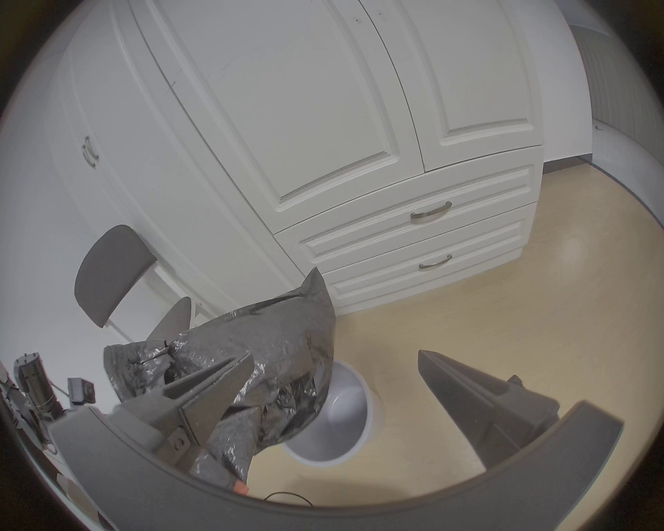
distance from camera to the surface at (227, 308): 27.3 in.
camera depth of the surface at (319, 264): 20.7 in.
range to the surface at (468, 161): 12.2 in.
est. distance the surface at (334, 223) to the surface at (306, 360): 12.6 in.
